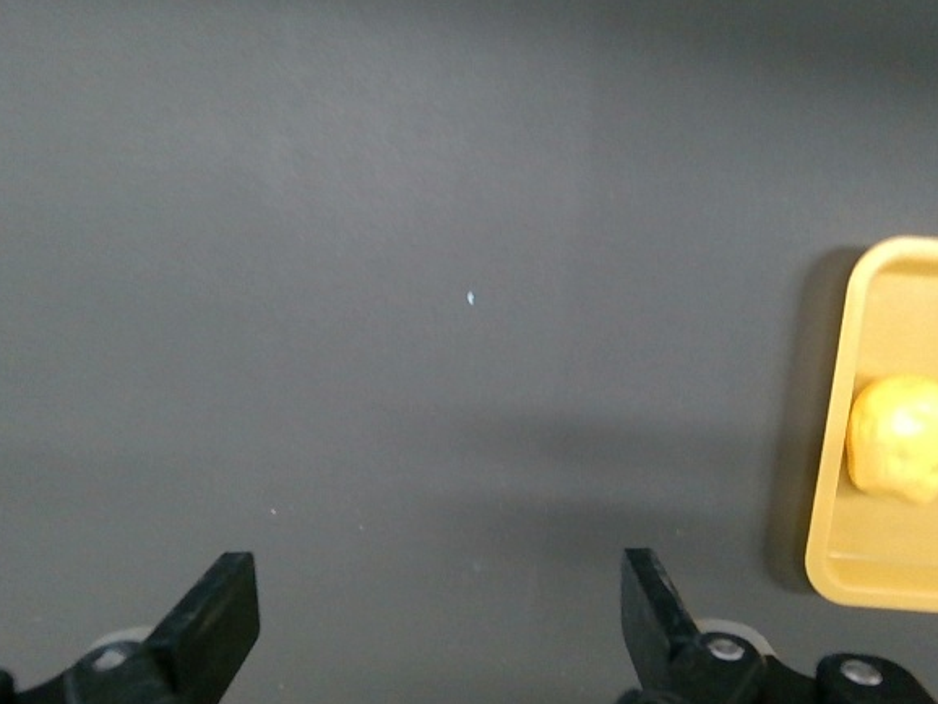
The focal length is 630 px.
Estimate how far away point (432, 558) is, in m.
0.48
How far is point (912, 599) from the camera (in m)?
0.46
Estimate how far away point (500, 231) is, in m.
0.45
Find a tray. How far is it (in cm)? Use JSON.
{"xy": [920, 294], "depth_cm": 44.9}
